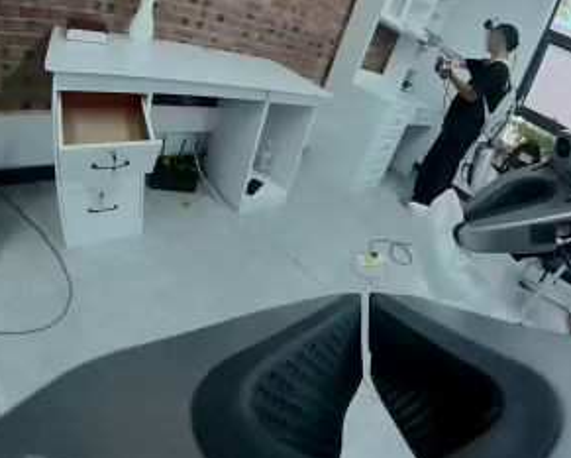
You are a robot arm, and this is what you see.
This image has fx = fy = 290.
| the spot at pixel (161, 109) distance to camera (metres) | 1.65 |
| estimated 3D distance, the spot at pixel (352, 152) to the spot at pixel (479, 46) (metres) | 2.13 |
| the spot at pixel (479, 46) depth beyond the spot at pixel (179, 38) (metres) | 0.86 |
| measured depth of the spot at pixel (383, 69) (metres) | 2.73 |
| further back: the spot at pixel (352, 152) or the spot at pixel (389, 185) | spot at pixel (389, 185) |
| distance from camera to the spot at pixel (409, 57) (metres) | 2.52 |
